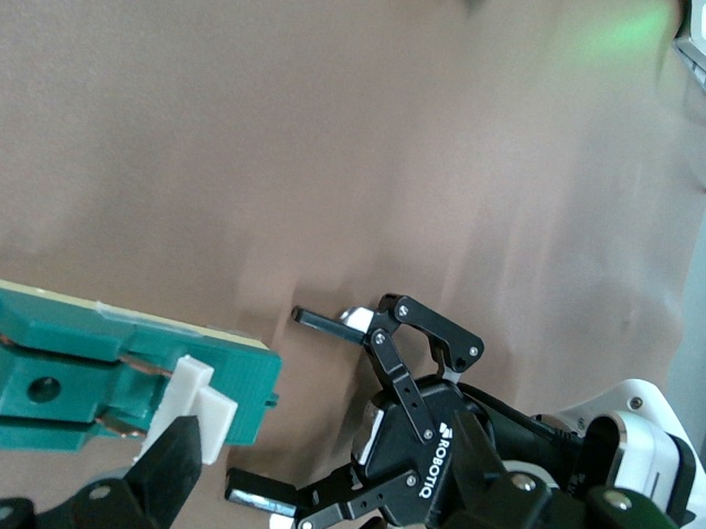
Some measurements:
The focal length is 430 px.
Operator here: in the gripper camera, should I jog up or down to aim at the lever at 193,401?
up

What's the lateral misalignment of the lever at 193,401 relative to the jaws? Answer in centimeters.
4.6 centimetres left

